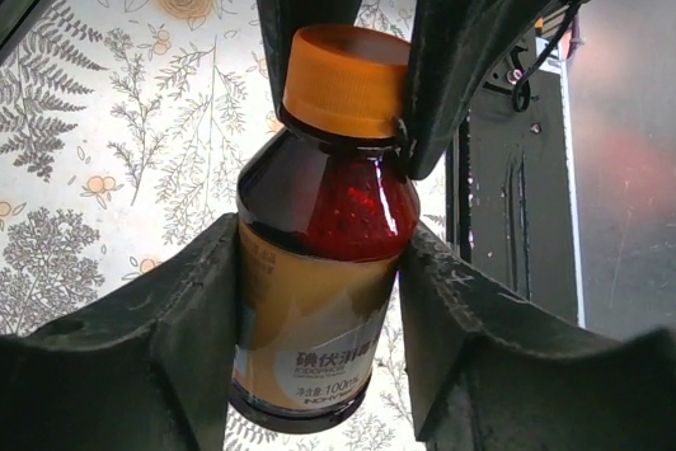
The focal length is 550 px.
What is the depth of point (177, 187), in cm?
36.4
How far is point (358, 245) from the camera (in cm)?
11.4
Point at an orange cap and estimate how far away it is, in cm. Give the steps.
Position in the image: (350, 59)
Edges: (288, 68), (402, 91)
Apparent size = √((402 − 288)² + (91 − 68)²) = 116 px
Actual size ≈ 2.3 cm
Depth = focal length × actual size / apparent size = 550 × 2.3 / 116 = 10.9 cm
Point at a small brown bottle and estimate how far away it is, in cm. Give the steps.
Position in the image: (327, 191)
Edges: (240, 226), (412, 231)
Apparent size = √((412 − 240)² + (231 − 226)²) = 172 px
Actual size ≈ 3.8 cm
Depth = focal length × actual size / apparent size = 550 × 3.8 / 172 = 12.2 cm
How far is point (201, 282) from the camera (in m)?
0.096
